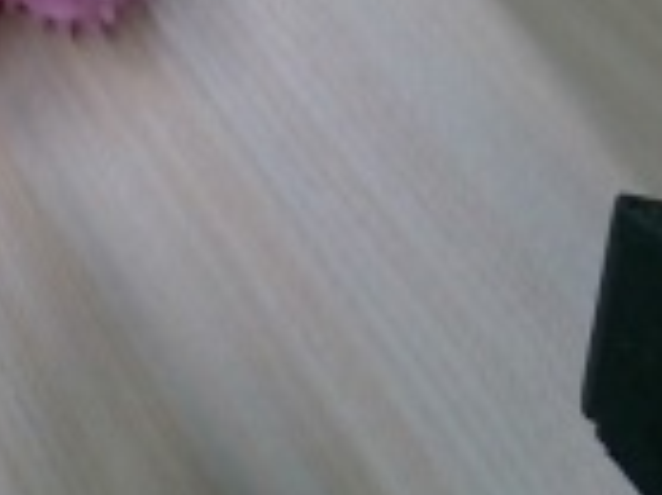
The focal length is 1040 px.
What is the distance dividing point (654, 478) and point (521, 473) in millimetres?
61

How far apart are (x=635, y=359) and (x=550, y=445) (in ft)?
0.208

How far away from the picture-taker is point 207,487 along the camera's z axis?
0.149m

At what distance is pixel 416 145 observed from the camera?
0.552ft

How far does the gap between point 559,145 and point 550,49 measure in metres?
0.017

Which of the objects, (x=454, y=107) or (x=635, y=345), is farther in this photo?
(x=454, y=107)

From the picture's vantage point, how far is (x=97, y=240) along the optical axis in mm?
157

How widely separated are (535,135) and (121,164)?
6.5 cm

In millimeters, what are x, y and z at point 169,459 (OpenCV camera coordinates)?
(-23, 30, 149)

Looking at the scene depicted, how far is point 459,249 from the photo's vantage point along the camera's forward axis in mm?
164

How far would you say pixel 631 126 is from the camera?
0.570 feet

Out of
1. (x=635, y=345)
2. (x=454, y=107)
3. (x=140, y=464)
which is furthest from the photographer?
(x=454, y=107)

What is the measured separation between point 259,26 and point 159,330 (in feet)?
0.177

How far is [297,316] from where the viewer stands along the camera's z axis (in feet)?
0.517

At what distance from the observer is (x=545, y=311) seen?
163 millimetres

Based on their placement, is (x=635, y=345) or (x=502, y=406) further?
(x=502, y=406)

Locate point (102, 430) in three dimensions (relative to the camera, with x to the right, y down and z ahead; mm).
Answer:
(-33, 27, 149)

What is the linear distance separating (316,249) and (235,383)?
0.024m

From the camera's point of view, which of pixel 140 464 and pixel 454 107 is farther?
pixel 454 107

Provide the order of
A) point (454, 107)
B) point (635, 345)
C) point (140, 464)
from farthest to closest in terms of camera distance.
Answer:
point (454, 107)
point (140, 464)
point (635, 345)

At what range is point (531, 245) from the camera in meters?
0.166

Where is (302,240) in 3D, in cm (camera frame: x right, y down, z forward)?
(-0.5, -0.1, 16.1)

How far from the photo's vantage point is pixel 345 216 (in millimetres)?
163
